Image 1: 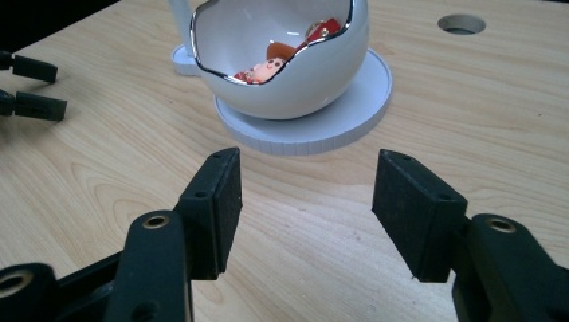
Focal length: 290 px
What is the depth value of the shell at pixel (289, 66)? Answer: 6.9 in.
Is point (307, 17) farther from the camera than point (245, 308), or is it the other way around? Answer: Point (307, 17).
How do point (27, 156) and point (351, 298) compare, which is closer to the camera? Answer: Point (351, 298).
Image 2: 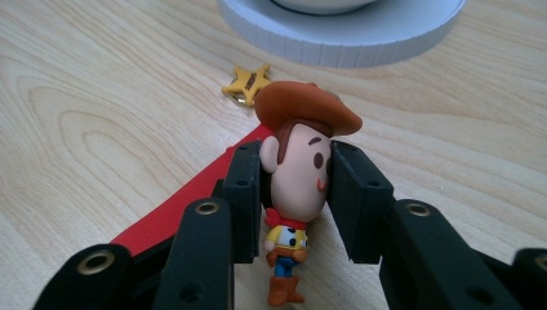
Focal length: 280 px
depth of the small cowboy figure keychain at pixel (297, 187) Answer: 3.5 in.
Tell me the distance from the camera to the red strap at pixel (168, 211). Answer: 4.0 in.
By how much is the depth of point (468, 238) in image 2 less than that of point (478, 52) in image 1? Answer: 7.3 in.
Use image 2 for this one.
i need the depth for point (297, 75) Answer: 6.2 in.
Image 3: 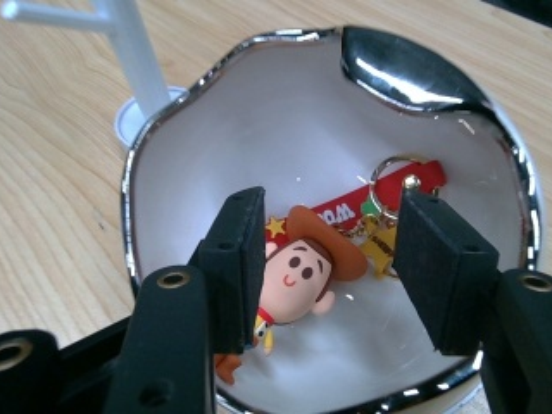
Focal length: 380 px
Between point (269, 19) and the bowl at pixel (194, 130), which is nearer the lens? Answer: The bowl at pixel (194, 130).
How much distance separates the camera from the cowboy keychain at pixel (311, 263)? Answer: 5.6 in.
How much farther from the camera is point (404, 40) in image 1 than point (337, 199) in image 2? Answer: 9.4 in.
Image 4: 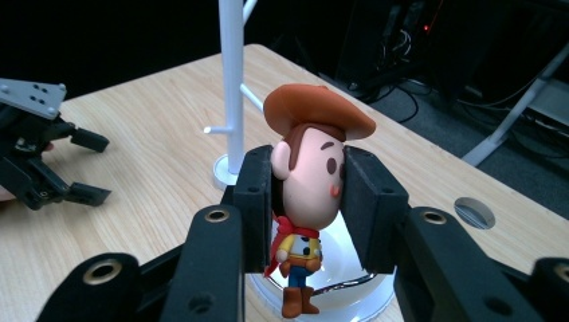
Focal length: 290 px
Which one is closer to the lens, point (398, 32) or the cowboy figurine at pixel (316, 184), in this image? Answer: The cowboy figurine at pixel (316, 184).
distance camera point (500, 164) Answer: 55.4 in.
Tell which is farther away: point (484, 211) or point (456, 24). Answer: Point (456, 24).
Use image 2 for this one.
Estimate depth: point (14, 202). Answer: 4.8 in.
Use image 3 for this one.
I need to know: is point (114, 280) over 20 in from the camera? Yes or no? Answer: No.
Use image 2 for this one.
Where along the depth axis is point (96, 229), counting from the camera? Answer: 4.5 in.
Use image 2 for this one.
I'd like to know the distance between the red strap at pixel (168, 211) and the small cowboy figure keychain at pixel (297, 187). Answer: 1.9 in.
